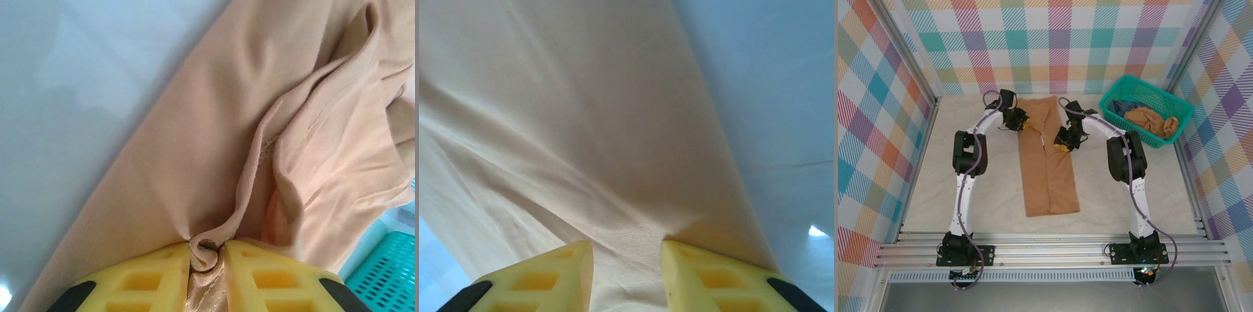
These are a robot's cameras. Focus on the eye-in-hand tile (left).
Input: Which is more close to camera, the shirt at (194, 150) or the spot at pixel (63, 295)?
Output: The spot at pixel (63, 295)
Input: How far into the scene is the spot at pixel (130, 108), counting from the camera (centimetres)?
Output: 6.3 cm
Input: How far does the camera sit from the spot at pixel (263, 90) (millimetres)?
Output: 90 mm
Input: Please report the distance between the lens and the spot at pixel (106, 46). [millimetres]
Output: 56 mm
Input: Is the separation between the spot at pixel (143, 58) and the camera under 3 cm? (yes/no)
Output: No
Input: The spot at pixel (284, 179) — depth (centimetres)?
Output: 9.9 cm
